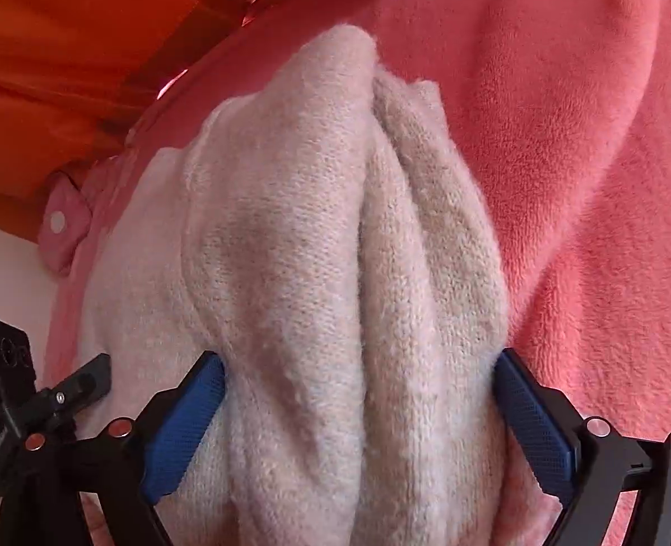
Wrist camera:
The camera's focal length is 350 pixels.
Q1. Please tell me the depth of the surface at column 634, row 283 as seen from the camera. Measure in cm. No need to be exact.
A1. 10cm from the camera.

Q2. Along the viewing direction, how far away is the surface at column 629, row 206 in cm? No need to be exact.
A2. I'd say 10cm.

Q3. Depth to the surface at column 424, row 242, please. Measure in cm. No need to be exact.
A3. 12cm.

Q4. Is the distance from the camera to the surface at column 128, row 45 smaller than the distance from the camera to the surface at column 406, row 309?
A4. no

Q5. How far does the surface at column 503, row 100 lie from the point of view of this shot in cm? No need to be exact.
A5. The surface at column 503, row 100 sits about 14cm away.

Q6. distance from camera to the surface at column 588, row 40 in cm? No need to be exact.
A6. Approximately 11cm.

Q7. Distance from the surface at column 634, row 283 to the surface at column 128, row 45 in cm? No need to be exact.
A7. Just about 55cm.

